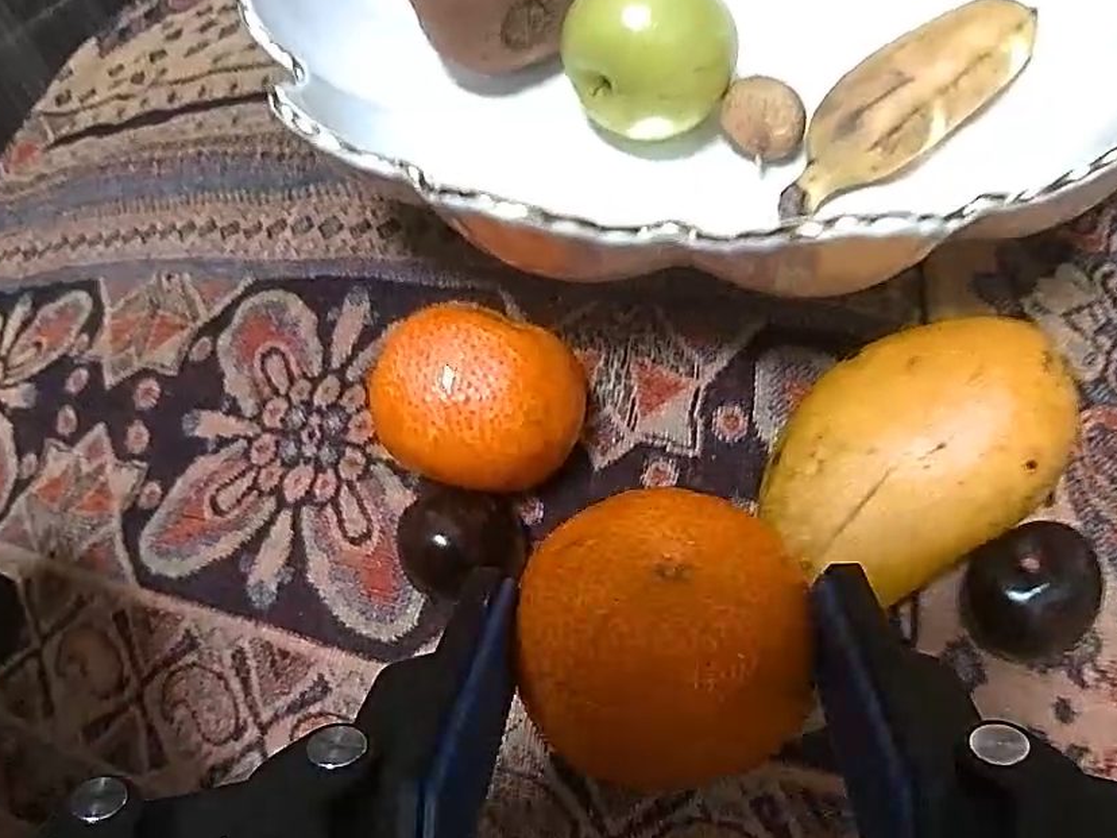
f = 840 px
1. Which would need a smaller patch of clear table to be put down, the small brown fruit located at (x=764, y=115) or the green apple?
The small brown fruit
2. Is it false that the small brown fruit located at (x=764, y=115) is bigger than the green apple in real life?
Yes
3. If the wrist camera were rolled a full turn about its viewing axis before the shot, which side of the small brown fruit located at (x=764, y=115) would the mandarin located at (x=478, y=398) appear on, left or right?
Left
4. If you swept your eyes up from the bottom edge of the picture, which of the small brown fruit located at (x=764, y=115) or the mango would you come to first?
The mango
